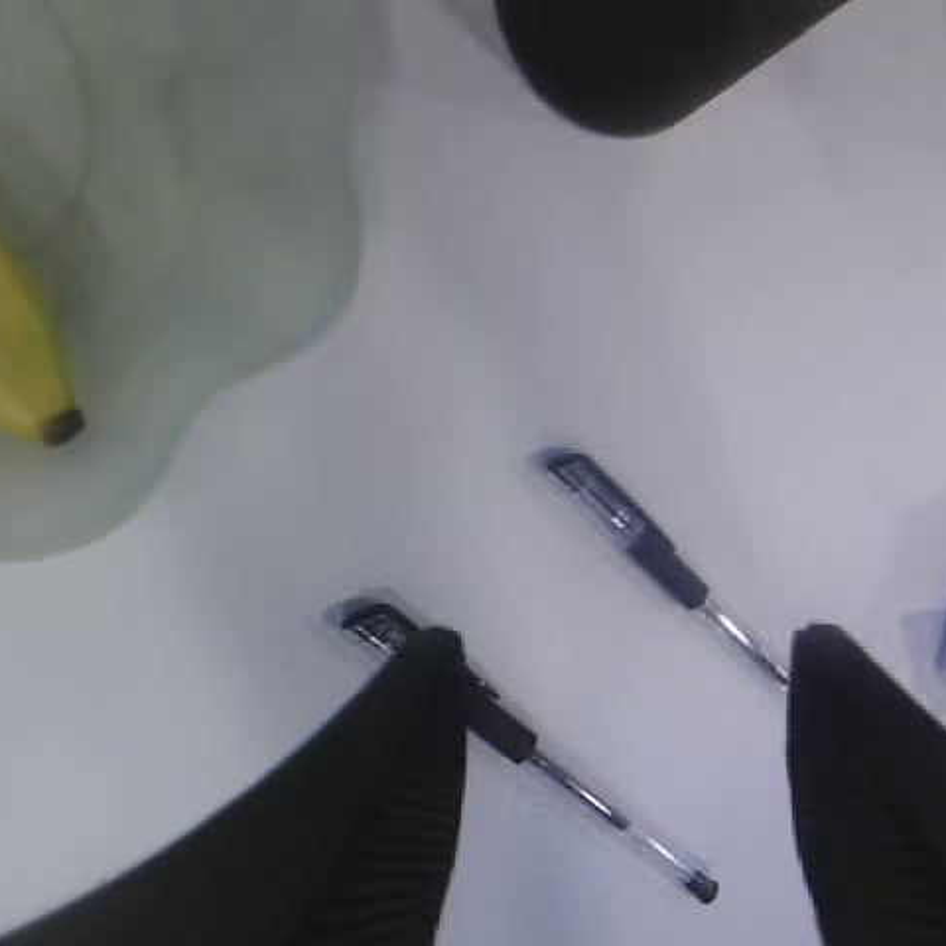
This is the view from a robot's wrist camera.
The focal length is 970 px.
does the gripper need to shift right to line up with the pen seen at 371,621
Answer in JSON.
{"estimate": false}
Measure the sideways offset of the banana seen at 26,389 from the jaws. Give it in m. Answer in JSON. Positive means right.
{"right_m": -0.130}
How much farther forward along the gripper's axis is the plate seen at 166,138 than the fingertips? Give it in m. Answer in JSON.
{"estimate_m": 0.161}
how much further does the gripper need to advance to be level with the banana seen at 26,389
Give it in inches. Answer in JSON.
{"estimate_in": 3.9}
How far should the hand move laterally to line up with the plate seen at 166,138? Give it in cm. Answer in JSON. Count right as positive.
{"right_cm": -11.8}
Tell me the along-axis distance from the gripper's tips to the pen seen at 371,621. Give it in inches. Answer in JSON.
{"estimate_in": 5.3}
